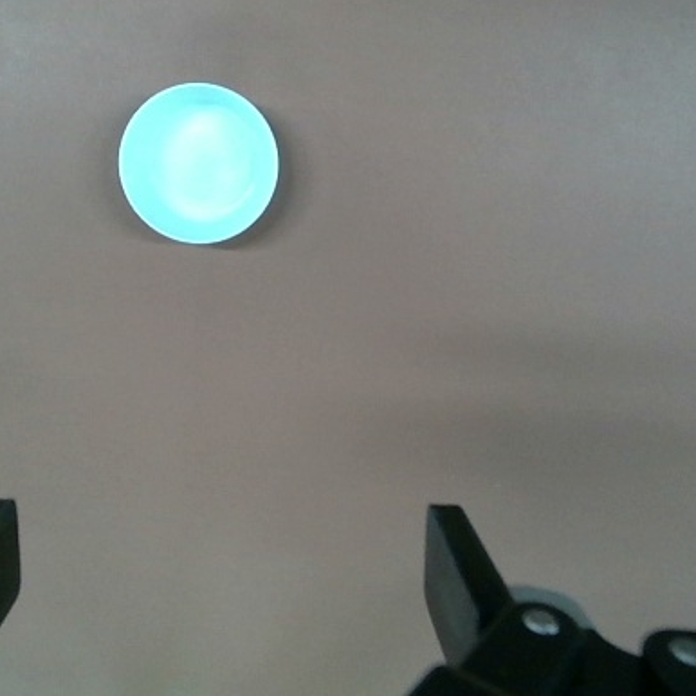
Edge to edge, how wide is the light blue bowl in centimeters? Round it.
12cm
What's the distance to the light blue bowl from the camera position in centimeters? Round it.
56cm
